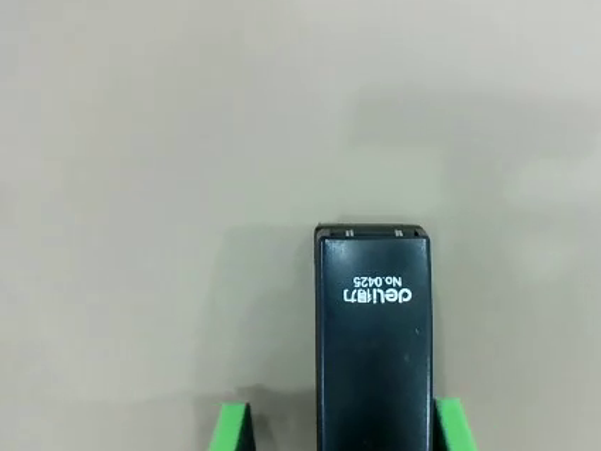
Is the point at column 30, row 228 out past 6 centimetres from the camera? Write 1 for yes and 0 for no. 1
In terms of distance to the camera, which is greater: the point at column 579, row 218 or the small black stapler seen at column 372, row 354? point at column 579, row 218
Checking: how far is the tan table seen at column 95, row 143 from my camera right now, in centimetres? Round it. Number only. 16
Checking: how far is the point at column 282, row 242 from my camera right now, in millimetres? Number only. 154
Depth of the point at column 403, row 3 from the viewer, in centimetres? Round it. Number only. 15
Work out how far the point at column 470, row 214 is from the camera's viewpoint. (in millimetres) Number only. 150
